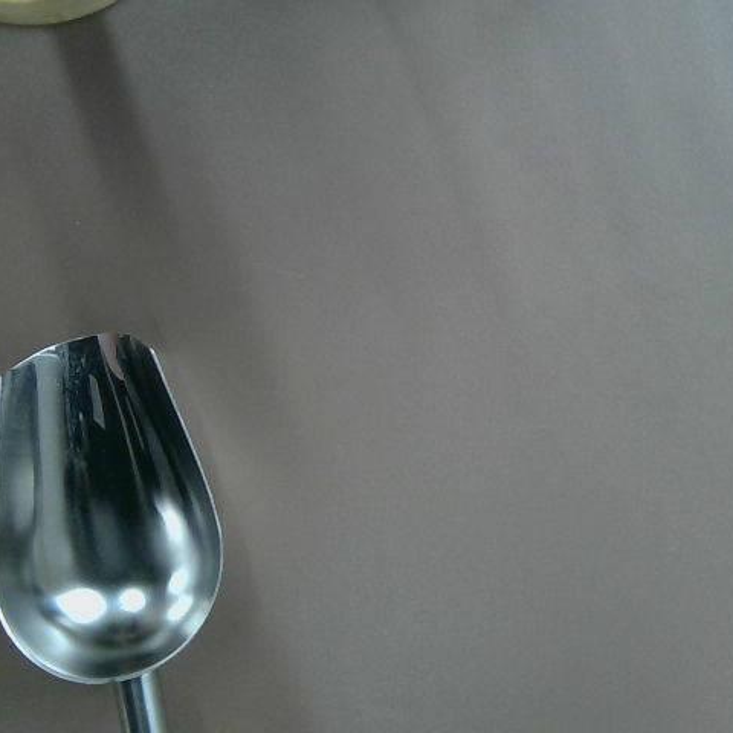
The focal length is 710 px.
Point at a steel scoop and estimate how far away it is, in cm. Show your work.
Location: (103, 518)
Edge pixels: (106, 335), (106, 683)
Apparent span = 683 - 335 = 348 px
Actual span ≈ 14.9 cm
Depth = focal length · actual span / apparent span = 710 · 14.9 / 348 = 30.4 cm
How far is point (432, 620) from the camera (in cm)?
34.7
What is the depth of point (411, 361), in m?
0.343
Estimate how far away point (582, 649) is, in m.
0.353
